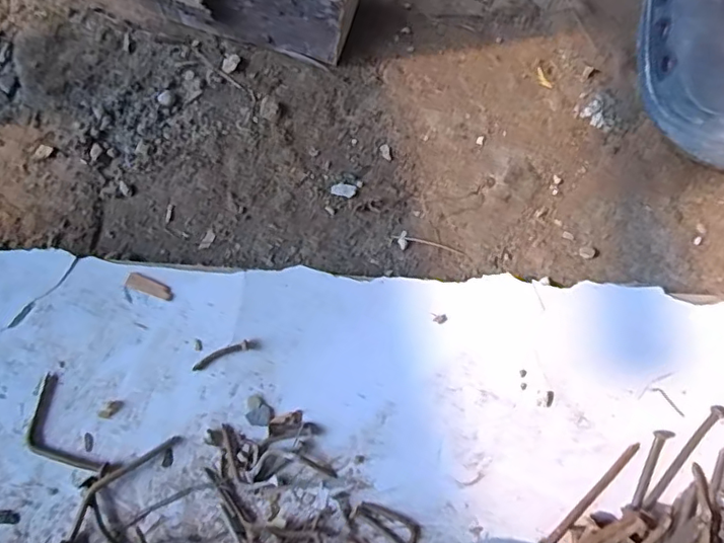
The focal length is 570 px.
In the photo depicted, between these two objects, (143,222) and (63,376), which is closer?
(63,376)

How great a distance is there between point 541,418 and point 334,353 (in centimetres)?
11.7

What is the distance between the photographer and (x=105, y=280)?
1.012 ft

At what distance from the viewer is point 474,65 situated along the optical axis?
382 mm

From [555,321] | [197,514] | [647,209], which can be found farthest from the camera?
[647,209]

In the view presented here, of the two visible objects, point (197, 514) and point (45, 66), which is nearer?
point (197, 514)

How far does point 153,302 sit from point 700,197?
0.336 metres

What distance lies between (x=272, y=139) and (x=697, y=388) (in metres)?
0.287

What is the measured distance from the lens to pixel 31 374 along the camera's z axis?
294mm

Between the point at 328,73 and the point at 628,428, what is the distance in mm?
279

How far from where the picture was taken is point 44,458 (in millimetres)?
287

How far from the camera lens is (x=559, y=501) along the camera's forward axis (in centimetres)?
29.4

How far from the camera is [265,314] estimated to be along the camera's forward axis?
12.24 inches

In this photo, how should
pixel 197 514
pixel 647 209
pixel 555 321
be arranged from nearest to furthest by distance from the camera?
pixel 197 514
pixel 555 321
pixel 647 209

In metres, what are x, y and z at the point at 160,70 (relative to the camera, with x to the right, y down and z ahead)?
(-0.131, -0.131, 0.373)

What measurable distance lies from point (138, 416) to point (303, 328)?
9.5cm

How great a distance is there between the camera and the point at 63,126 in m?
0.360

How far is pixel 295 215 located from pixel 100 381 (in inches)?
5.61

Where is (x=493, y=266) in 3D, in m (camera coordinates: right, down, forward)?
(0.079, -0.003, 0.345)

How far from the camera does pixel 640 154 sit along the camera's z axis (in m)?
0.368

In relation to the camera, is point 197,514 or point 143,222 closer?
point 197,514

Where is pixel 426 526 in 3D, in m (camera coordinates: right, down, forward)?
(0.033, 0.129, 0.291)

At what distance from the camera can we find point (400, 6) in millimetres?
394
